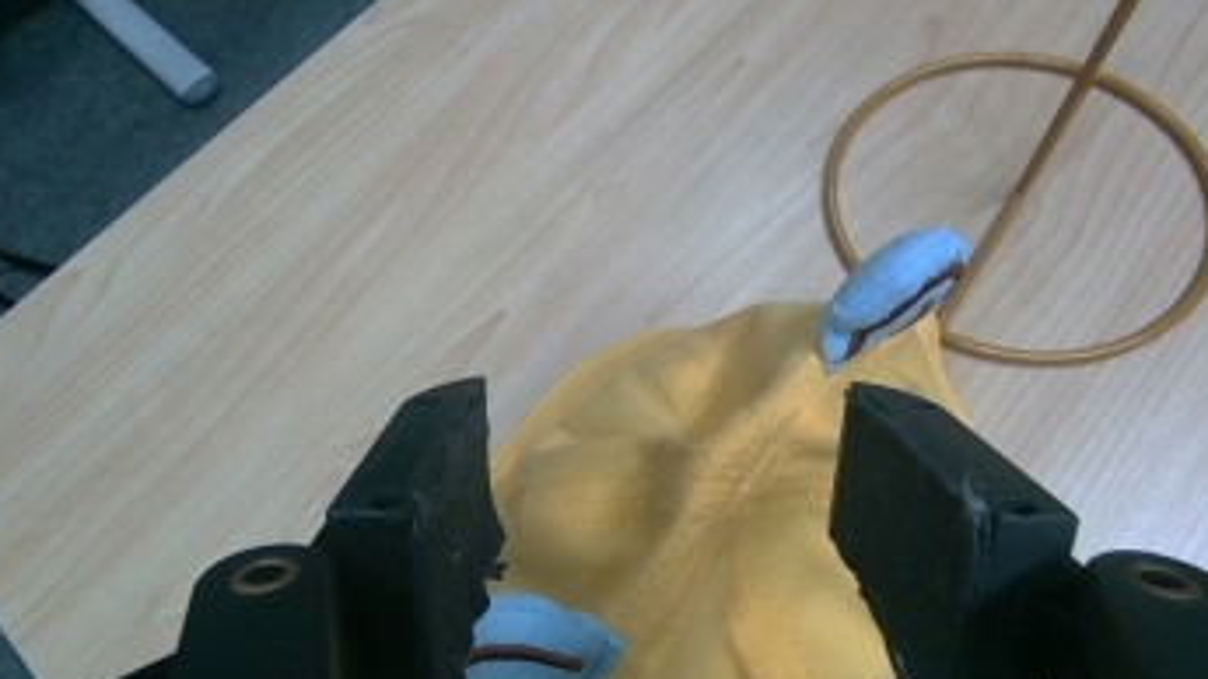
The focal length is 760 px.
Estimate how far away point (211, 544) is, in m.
0.313
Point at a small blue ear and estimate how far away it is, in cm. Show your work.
Position in the image: (891, 292)
Opposite edges: (820, 340), (963, 239)
Size in pixels = √((963 − 820)² + (340 − 239)²) = 175 px
True size ≈ 3.8 cm
Depth = focal length × true size ÷ size in pixels = 760 × 3.8 ÷ 175 = 16.5 cm
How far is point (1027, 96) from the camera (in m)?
0.345
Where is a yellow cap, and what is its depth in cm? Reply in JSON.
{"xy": [670, 460], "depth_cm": 17.4}
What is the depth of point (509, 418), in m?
0.318
